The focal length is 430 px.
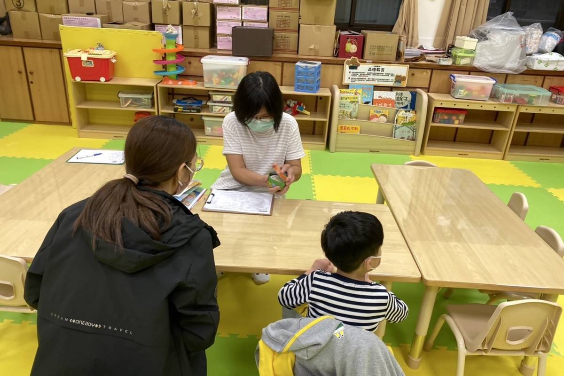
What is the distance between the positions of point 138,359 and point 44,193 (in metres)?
1.40

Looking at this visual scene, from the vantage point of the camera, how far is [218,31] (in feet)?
16.3

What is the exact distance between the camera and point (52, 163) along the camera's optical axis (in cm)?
260

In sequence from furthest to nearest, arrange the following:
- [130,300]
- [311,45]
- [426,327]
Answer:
[311,45] → [426,327] → [130,300]

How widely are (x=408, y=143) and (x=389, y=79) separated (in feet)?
2.51

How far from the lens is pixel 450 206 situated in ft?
7.98

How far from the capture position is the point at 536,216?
3.82 metres

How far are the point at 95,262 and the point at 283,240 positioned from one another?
954 millimetres

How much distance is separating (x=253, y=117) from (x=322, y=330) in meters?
1.32

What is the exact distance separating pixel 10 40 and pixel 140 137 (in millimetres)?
4809

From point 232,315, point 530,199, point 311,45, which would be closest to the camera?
point 232,315

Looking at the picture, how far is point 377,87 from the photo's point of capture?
201 inches

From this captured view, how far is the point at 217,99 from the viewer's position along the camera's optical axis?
4.89m

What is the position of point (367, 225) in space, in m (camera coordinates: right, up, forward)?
(0.32, -0.14, 1.61)

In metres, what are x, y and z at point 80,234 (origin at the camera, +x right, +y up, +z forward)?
(-0.55, -0.13, 1.18)

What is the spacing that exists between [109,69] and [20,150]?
126cm

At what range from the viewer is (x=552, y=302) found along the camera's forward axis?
1.86 metres

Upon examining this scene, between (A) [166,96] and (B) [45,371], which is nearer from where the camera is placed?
(B) [45,371]

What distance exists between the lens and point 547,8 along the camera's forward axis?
5.55 m

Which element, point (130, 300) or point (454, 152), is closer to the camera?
point (130, 300)

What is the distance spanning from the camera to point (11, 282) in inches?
70.3

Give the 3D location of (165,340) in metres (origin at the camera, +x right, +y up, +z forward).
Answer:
(-0.33, -0.43, 1.23)

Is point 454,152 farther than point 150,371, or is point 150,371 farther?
point 454,152
